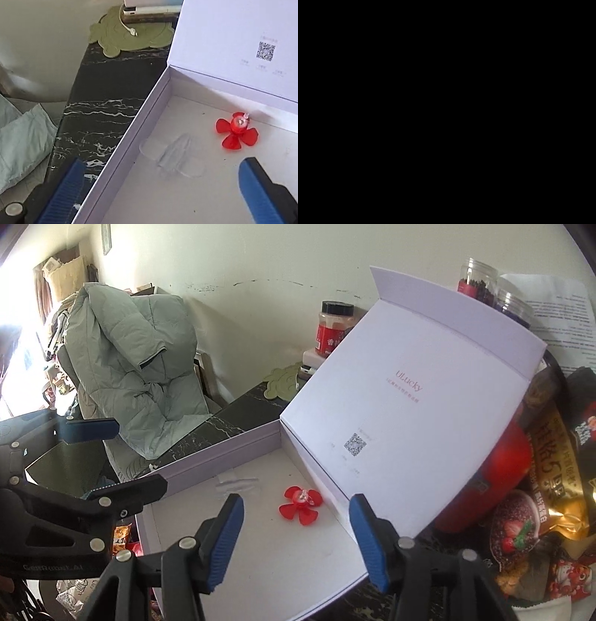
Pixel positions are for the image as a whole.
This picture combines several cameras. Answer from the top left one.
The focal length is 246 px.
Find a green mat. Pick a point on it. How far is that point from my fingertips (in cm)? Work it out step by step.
Where the fingertips would meet: pixel (161, 155), depth ≈ 13.1 cm
Green mat: pixel (126, 31), depth ≈ 44.6 cm
Forward = object depth - fingertip depth = 44.6 - 13.1 = 31.5 cm
Right of the fingertips ≈ -6.7 cm
Down from the fingertips ≈ -14.6 cm
Straight-line distance = sqrt(forward^2 + right^2 + down^2) = sqrt(31.5^2 + (-6.7)^2 + (-14.6)^2) = 35.4 cm
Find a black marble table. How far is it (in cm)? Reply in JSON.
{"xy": [94, 111], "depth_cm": 33.8}
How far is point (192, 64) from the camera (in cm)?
29.3
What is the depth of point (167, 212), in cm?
24.0
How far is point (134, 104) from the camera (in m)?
0.341
